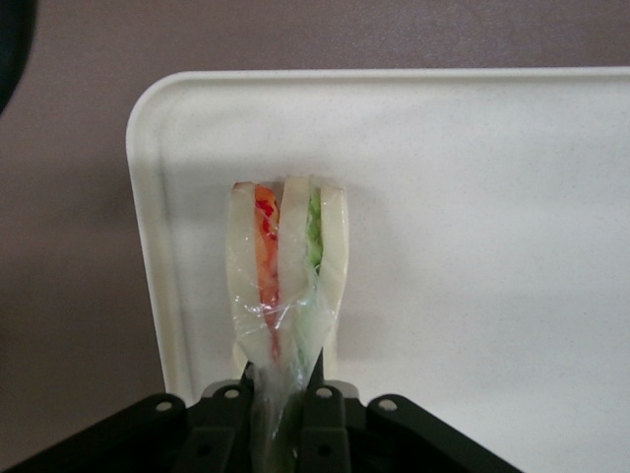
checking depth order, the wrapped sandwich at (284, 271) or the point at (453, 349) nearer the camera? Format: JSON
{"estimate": "wrapped sandwich at (284, 271)"}
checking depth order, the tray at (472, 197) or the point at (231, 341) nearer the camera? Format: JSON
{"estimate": "tray at (472, 197)"}
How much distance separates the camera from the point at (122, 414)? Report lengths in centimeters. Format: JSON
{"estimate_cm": 10.5}
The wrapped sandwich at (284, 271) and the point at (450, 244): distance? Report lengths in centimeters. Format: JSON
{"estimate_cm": 9.3}
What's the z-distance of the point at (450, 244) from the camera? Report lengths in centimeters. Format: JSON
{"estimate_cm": 19.5}
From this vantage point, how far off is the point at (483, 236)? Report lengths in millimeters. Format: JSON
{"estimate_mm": 193}
